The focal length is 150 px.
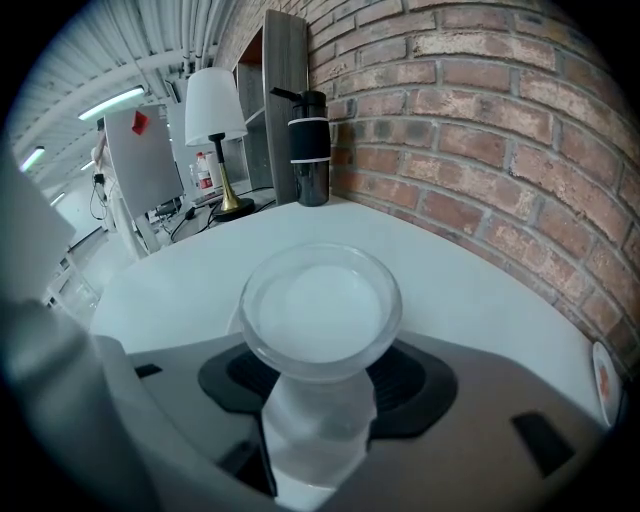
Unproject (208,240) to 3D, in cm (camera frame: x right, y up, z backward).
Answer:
(-21.8, 2.7, -24.7)

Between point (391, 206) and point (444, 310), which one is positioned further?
point (391, 206)

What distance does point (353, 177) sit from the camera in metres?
0.35

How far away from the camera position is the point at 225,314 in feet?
0.43

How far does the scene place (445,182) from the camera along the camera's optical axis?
196mm

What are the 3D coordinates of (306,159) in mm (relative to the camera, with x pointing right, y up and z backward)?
(-34, 197, -280)

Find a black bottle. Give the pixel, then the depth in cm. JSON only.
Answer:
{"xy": [309, 147], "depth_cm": 26.6}

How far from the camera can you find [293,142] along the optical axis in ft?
0.89

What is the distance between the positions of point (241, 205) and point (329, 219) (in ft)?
0.87

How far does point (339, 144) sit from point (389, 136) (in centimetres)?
14.2

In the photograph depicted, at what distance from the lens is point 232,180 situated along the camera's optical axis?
3.120ft

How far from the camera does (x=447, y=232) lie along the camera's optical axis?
226mm

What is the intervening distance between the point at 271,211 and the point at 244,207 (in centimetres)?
10.3

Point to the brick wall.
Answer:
(480, 110)

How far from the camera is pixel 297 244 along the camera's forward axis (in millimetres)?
227

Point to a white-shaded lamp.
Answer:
[218, 120]

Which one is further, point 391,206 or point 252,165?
point 252,165

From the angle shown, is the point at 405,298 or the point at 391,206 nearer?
the point at 405,298

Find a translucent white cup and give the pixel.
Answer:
(320, 310)

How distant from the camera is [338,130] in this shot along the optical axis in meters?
0.31

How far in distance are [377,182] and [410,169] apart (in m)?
0.08
